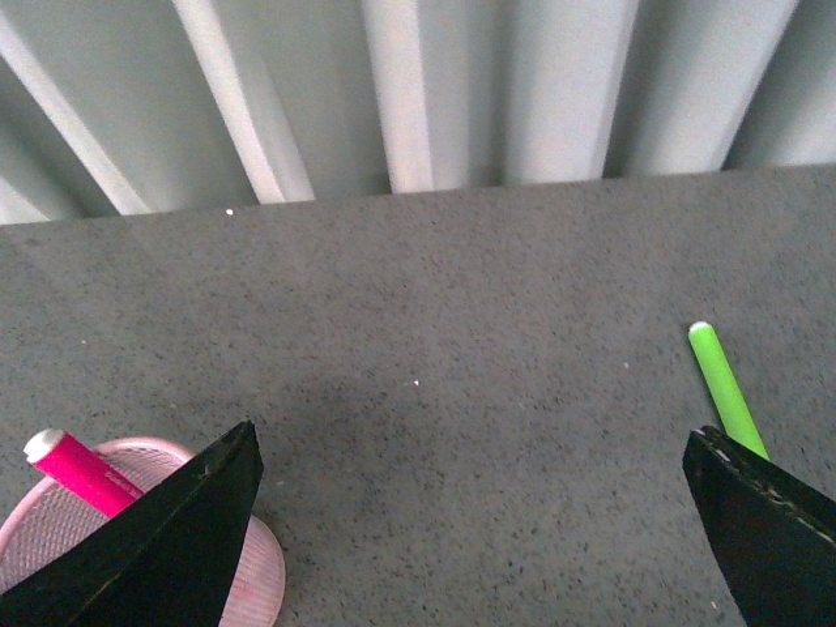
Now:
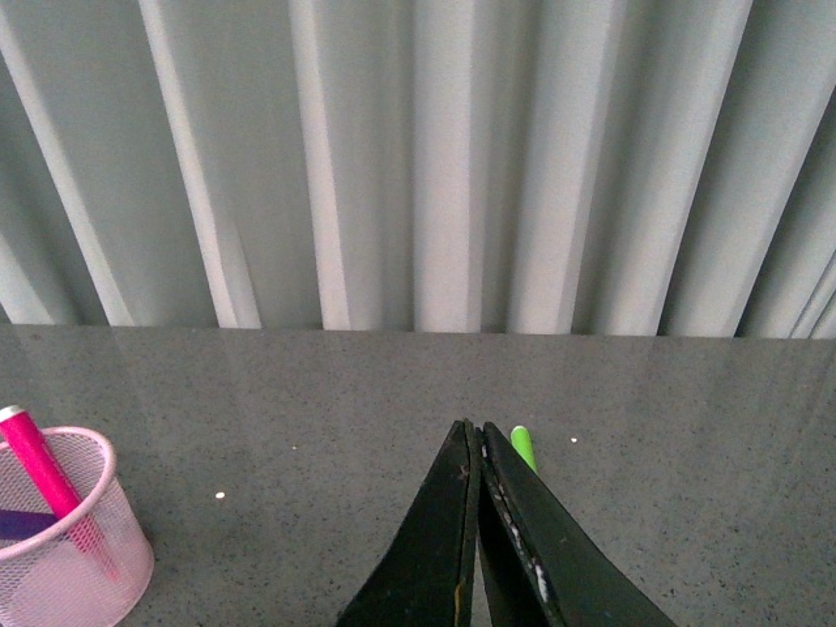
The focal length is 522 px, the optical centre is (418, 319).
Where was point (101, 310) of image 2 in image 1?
[103, 197]
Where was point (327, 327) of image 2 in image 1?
[400, 189]
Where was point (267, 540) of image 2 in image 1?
[413, 512]
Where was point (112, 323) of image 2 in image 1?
[123, 212]
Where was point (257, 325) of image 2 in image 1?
[310, 196]
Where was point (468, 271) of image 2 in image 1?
[599, 96]
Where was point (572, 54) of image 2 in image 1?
out of view
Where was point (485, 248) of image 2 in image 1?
[622, 58]
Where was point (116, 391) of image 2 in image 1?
[159, 311]
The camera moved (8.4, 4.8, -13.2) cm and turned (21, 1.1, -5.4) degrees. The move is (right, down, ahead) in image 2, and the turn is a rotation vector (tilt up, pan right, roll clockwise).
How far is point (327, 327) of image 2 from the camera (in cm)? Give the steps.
In image 1: (400, 189)
Lens distortion: small
With the camera's turn undone = (400, 189) rotated by (-21, -1.1, 5.4) degrees = (393, 381)
Disparity in x = 393 - 327 = 66 px
Pixels from centre = 393 - 418 = -25 px
Depth = (focal length * move right - pixels from centre * move ahead) / disparity = (522 * 8.4 - (-25) * (-13.2)) / 66 = (4384.8 - 330) / 66 = 4054.8 / 66 = 61.4 cm
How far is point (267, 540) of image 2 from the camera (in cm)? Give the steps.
In image 1: (413, 512)
Lens distortion: small
With the camera's turn undone = (413, 512) rotated by (-21, -1.1, 5.4) degrees = (367, 775)
Disparity in y = 775 - 540 = 235 px
Pixels from centre = 775 - 319 = 456 px
Depth = (focal length * move down - pixels from centre * move ahead) / disparity = (522 * 4.8 - 456 * (-13.2)) / 235 = (2505.6 - (-6019.2)) / 235 = 8524.8 / 235 = 36.3 cm
